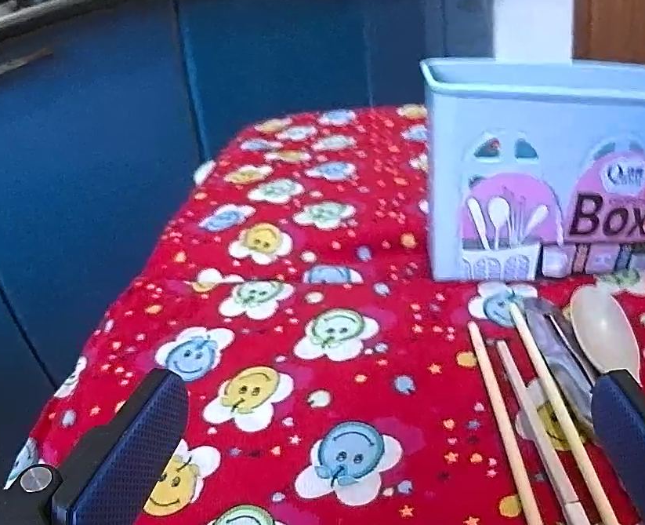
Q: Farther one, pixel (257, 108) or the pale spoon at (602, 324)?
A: pixel (257, 108)
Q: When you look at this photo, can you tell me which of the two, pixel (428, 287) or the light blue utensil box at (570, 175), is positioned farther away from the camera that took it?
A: pixel (428, 287)
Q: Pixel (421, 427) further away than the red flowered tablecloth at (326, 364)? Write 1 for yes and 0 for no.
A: 0
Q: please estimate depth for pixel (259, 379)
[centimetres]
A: 21.6 cm
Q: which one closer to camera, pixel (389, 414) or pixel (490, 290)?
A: pixel (389, 414)
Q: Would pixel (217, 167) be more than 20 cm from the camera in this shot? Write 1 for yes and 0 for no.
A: 1
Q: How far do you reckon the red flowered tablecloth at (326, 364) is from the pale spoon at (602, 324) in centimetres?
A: 12.7 cm
